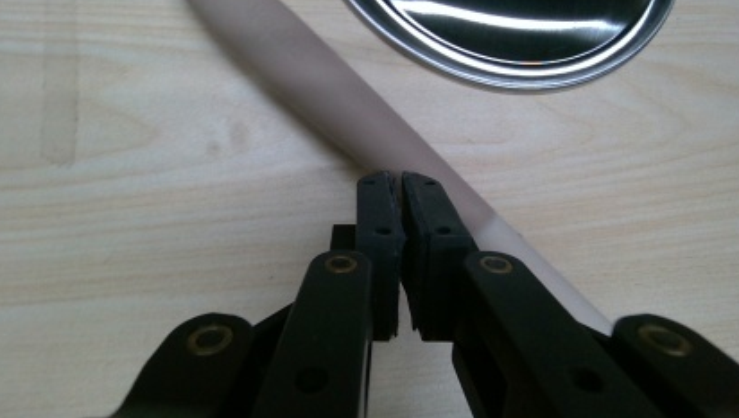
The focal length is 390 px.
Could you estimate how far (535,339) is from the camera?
0.055 metres

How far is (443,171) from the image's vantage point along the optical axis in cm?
10.8

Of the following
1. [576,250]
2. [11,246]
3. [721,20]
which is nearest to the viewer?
[11,246]

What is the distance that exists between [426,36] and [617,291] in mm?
108

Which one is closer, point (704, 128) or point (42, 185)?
point (42, 185)

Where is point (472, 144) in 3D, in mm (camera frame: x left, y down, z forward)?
(-35, -22, 131)

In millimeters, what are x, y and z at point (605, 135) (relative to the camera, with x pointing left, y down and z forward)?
(-85, -26, 139)

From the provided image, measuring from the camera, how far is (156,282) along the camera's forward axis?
0.111 metres

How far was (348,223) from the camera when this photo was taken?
0.121m

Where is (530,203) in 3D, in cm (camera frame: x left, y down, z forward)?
(-5.4, -0.2, 13.0)

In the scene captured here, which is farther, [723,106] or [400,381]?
[723,106]

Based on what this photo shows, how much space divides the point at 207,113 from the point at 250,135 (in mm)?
15

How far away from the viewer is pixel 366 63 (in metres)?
0.130

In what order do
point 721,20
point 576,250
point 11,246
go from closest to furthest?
1. point 11,246
2. point 576,250
3. point 721,20

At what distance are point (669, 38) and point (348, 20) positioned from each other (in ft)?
0.410

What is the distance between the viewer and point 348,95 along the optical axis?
4.13 inches

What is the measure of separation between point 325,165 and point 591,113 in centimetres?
9.7

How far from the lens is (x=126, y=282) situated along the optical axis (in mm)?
110

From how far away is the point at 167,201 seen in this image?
115 mm

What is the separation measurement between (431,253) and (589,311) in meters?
0.069

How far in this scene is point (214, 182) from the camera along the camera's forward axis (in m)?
0.118

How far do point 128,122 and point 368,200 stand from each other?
0.266 ft

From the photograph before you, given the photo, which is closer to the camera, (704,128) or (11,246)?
(11,246)
